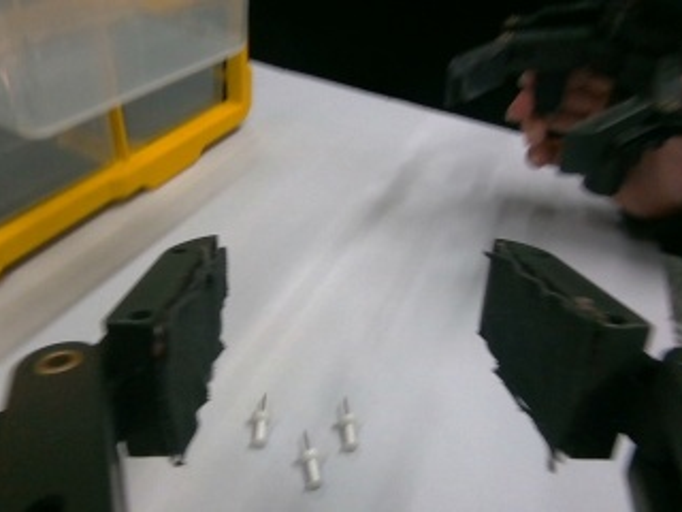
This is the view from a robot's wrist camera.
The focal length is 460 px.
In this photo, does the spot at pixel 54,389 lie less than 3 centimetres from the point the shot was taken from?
No.
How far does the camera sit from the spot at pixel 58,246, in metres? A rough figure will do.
0.26
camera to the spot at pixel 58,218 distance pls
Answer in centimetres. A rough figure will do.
25
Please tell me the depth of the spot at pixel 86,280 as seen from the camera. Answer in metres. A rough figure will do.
0.24
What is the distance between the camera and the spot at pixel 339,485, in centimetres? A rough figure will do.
18
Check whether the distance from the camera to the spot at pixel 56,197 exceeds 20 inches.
No.
